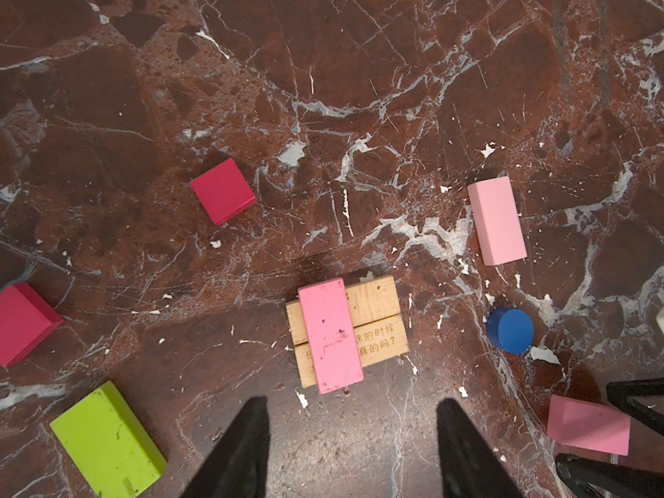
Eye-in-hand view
**Passing an item from the spot of the red cube located at (x=17, y=320) to the spot of the pale pink bar located at (x=501, y=240), which image direction does it move: left or right?**
Right

**After swapping the pale pink bar located at (x=501, y=240) with the red cube located at (x=17, y=320), is the red cube located at (x=17, y=320) on the right or left side of the pale pink bar located at (x=501, y=240), as seen by the camera?**
Right

**Suppose a fan blew on the lime-green bar located at (x=103, y=437) from the side that faces the centre of the picture. Which way would it get pushed, left or right?**
Left

**Pushing the lime-green bar located at (x=103, y=437) from its right side in the image, would it travel toward the middle or the edge of the photo?**
The edge

